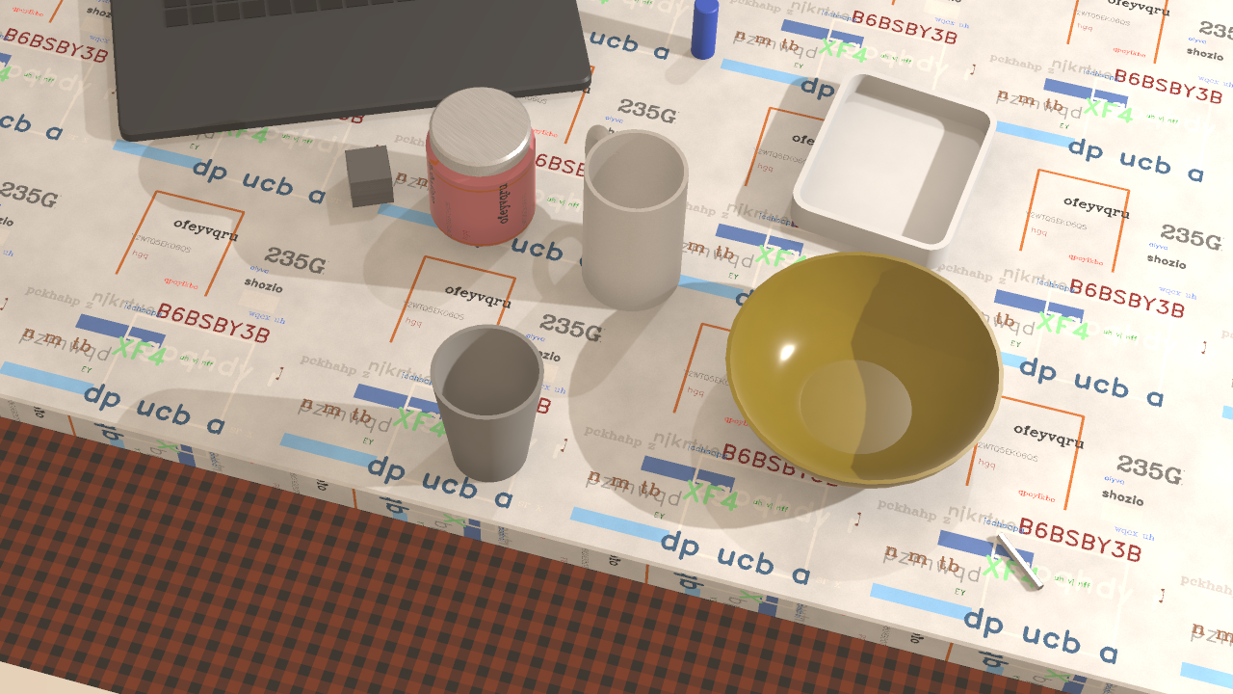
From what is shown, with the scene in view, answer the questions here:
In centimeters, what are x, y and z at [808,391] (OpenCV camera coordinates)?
(12.9, 3.0, 161.1)

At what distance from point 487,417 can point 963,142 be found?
0.457 m

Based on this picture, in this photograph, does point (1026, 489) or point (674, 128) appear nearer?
point (1026, 489)

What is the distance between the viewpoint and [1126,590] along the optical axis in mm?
1538

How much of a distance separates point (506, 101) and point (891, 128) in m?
0.297

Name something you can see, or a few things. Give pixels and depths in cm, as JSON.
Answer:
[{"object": "mug", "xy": [626, 238], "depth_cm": 158.0}]

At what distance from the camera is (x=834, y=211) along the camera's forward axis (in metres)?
1.698

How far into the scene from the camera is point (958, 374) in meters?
1.600

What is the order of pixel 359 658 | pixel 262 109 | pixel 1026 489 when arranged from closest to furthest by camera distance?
pixel 1026 489 → pixel 262 109 → pixel 359 658

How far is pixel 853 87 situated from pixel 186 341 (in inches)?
20.36

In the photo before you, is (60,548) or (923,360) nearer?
(923,360)

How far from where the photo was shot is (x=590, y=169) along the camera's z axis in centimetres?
159.0

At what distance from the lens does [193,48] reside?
175.5 centimetres

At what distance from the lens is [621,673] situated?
88.13 inches

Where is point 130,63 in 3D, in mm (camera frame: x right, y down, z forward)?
(-354, -207, 1746)

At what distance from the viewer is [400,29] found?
1770mm

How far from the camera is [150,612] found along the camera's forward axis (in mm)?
2262

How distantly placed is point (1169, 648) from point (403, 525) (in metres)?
0.979
